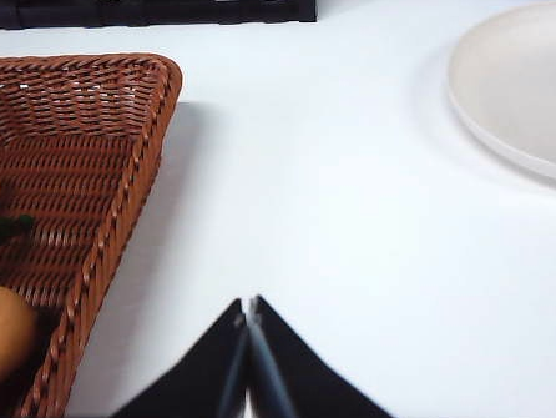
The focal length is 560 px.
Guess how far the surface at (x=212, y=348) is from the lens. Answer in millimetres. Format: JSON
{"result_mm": 101}
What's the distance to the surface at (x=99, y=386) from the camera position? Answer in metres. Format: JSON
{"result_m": 0.303}
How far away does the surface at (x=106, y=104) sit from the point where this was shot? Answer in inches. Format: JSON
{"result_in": 16.3}
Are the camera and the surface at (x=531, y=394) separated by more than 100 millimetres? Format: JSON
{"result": true}
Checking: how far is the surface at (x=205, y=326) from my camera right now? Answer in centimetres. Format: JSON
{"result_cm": 32.3}
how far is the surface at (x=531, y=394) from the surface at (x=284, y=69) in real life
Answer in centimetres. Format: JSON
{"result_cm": 32.0}
